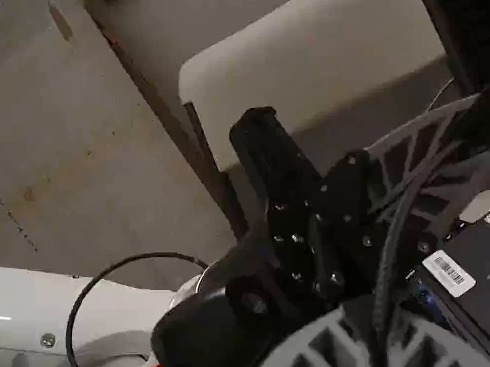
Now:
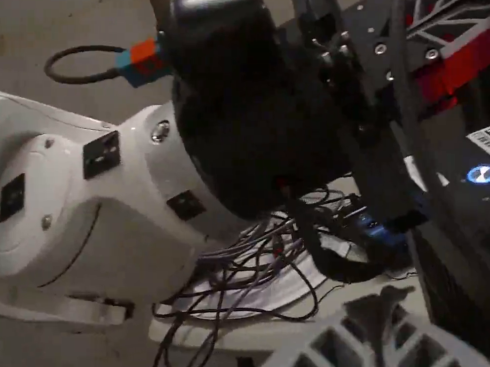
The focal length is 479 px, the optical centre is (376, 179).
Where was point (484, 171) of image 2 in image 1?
out of view
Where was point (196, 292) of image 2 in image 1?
out of view
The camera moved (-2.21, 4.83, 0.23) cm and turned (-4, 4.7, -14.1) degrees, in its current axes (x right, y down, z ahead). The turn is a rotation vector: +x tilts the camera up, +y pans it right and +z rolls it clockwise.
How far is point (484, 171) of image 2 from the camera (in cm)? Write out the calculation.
In image 1: out of view, so can't triangulate
Estimated depth ~ 28.3 cm
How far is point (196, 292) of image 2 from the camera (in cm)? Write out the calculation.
In image 1: out of view, so can't triangulate
Estimated depth ~ 58.8 cm
